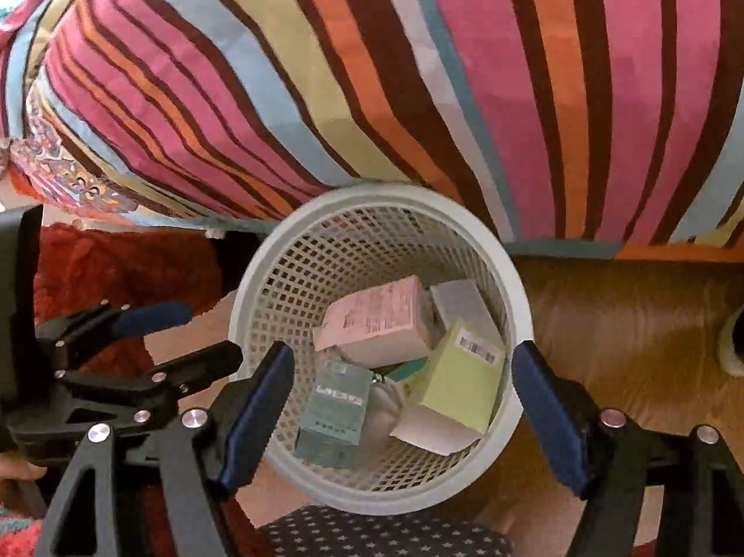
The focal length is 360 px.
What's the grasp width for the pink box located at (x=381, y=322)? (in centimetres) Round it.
7 cm

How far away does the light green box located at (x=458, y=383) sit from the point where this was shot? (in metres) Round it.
0.23 m

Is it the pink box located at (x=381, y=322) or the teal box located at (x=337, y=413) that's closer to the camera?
The teal box

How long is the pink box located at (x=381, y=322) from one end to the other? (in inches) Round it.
4 in

